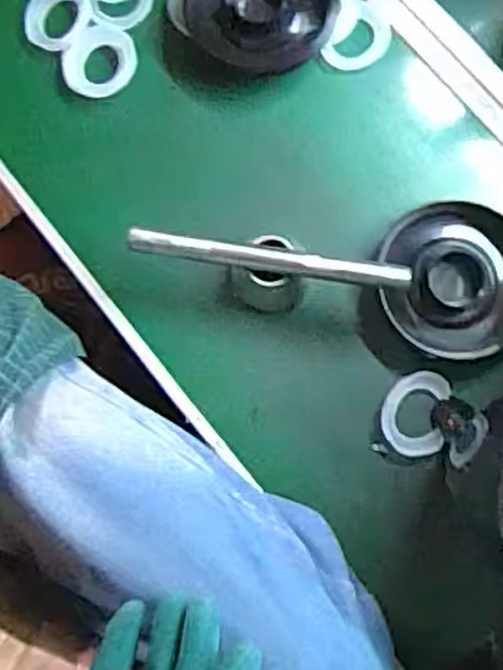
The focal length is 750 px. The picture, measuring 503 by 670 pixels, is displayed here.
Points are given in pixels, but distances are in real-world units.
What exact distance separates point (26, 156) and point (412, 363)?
360 millimetres

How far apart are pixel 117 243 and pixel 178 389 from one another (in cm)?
13.0

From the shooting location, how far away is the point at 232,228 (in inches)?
23.96

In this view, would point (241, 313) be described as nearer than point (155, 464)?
No

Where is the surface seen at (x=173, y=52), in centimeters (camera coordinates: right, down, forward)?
(-6.6, -24.0, 62.0)

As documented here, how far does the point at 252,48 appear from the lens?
1.929 feet

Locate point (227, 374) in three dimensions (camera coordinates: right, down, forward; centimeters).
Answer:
(-1.8, 3.0, 59.5)

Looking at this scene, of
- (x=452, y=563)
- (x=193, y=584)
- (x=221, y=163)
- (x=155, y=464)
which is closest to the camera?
(x=193, y=584)

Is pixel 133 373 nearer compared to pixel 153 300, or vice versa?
pixel 153 300

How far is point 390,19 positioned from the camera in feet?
2.013

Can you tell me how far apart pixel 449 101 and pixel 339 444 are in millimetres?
295

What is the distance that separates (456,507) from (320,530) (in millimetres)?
109

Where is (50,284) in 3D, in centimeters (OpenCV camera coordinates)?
(-17.9, -4.6, 67.6)

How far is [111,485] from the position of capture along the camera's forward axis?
1.591 ft

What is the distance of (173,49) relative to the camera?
2.035 feet

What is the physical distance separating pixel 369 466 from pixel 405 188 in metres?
0.220

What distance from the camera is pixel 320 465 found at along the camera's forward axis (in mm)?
584

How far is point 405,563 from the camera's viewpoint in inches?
22.55

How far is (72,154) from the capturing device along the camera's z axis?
2.047 feet

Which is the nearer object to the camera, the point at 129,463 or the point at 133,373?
the point at 129,463

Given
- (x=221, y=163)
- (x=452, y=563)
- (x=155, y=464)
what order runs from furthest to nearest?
1. (x=221, y=163)
2. (x=452, y=563)
3. (x=155, y=464)

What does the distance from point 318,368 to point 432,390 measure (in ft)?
0.288

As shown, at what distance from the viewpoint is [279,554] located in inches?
18.49
